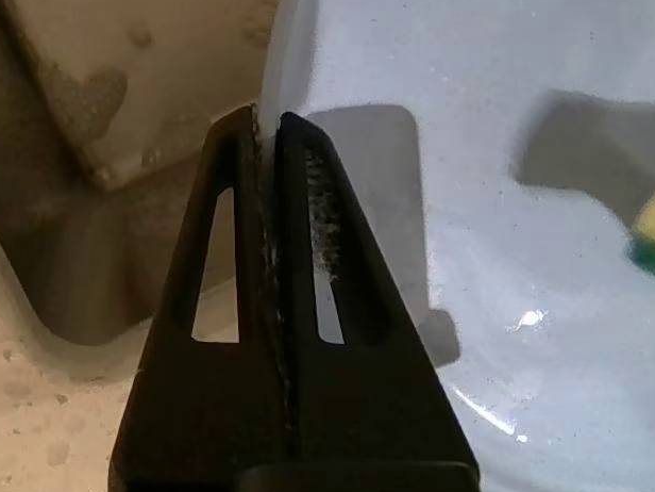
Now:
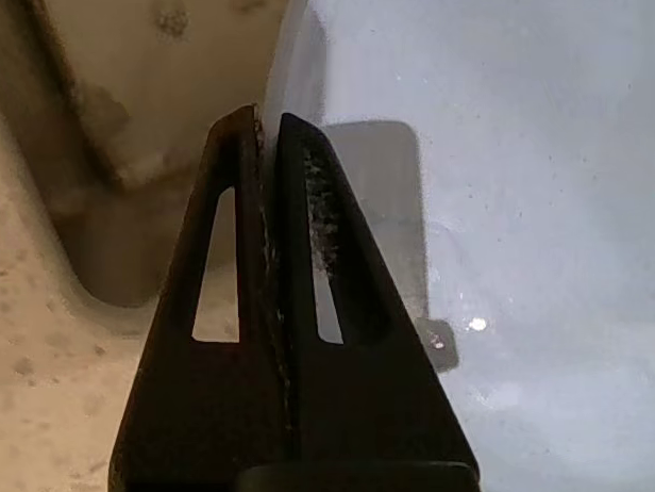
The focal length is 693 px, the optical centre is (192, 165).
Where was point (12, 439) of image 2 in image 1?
out of view
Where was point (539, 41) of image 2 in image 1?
[526, 52]
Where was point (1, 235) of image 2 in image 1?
out of view
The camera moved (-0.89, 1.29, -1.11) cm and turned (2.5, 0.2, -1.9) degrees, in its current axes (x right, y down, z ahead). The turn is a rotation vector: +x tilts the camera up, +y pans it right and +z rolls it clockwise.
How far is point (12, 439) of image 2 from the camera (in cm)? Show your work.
Match in image 1: out of view, so can't triangulate
Estimated depth ≈ 15.0 cm
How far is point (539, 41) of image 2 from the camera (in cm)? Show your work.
Match in image 1: (526, 52)
Lens distortion: small
Without the rotation = (526, 52) rotated by (-2.5, -0.2, 1.9) degrees = (524, 94)
Disparity in y = 94 − 41 = 53 px
Pixels from centre = 94 − 165 = -71 px
Depth = (focal length × move down − pixels from centre × move ahead) / disparity = (693 × 1.29 − (-71) × (-1.11)) / 53 = (893.97 − 78.81) / 53 = 815.16 / 53 = 15.4 cm
